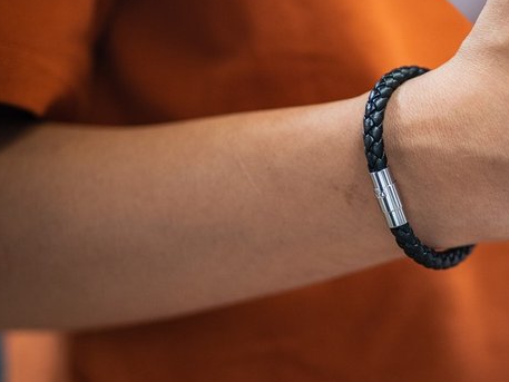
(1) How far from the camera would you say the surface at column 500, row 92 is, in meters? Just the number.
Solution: 0.399
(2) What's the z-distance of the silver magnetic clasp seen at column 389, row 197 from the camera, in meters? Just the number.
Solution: 0.419
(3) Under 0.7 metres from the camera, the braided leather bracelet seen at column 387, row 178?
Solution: yep
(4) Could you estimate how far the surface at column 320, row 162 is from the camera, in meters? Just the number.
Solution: 0.433
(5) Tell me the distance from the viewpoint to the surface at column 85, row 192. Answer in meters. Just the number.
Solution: 0.446
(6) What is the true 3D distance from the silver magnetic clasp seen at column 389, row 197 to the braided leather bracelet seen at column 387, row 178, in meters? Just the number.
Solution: 0.007
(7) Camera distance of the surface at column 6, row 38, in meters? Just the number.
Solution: 0.437
